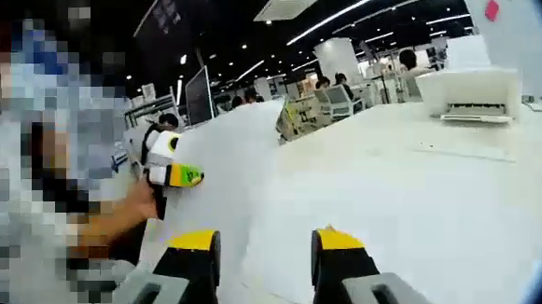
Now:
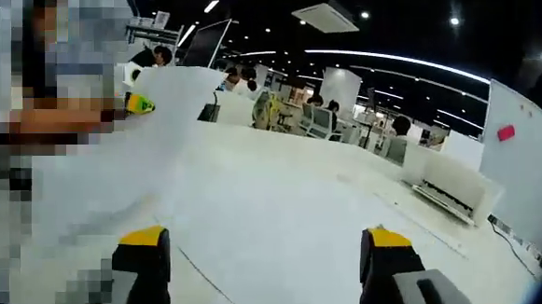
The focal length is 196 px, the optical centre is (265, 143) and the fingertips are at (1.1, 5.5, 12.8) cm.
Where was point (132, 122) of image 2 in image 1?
[184, 199]
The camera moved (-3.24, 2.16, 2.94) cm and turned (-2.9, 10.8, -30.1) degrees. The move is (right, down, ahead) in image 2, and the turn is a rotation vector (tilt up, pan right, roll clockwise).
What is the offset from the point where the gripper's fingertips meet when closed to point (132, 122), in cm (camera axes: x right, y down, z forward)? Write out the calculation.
In image 1: (184, 199)
Lens distortion: too large to triangulate
Depth ≈ 23.9 cm
Right of the camera ≈ -19.6 cm
Down from the camera ≈ -3.1 cm
Offset = (right, down, depth) - fingertips = (-19.6, -3.1, 23.9) - (1.1, 5.5, 12.8) = (-20.7, -8.6, 11.1) cm
Would closing now pinch that exact spot? no
